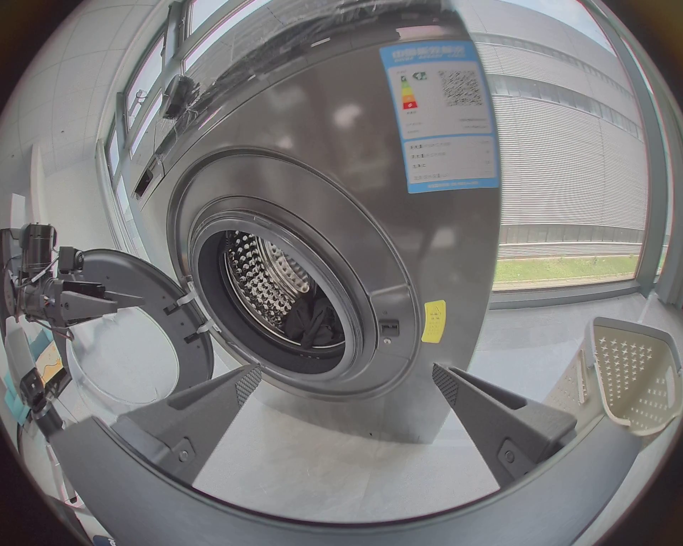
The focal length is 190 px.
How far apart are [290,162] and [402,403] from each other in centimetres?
35.9

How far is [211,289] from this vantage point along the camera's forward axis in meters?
0.310

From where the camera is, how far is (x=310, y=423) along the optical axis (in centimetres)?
48.2

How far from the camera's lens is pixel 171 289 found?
281mm

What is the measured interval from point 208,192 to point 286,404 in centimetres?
54.3

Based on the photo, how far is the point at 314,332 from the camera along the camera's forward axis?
378 mm

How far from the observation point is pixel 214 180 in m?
0.170

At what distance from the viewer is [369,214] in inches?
5.45

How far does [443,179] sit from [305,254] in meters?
0.135

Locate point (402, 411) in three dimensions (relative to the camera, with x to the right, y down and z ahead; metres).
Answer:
(0.107, 0.245, 0.271)

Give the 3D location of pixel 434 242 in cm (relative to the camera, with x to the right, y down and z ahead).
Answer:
(7.0, -2.3, 13.1)

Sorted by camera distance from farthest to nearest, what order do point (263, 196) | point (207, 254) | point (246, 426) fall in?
1. point (246, 426)
2. point (207, 254)
3. point (263, 196)

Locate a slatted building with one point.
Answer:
(568, 141)

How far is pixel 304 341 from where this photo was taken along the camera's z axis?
37.9 cm

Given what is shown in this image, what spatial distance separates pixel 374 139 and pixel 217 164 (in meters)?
0.164

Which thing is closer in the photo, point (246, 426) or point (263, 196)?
point (263, 196)

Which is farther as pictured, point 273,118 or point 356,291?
point 356,291

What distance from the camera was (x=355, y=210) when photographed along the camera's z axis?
14.1cm
